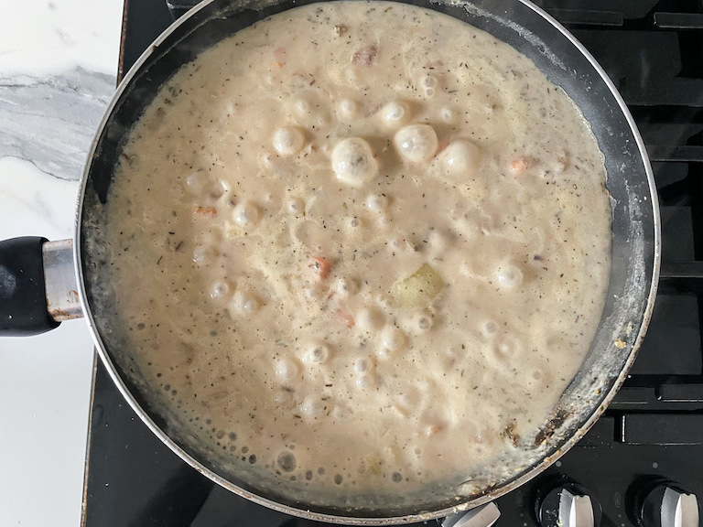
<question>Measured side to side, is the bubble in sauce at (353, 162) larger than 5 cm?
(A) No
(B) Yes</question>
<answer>(A)</answer>
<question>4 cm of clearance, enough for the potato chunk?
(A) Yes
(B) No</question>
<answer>(A)</answer>
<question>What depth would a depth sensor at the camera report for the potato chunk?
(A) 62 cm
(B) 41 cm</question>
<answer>(B)</answer>
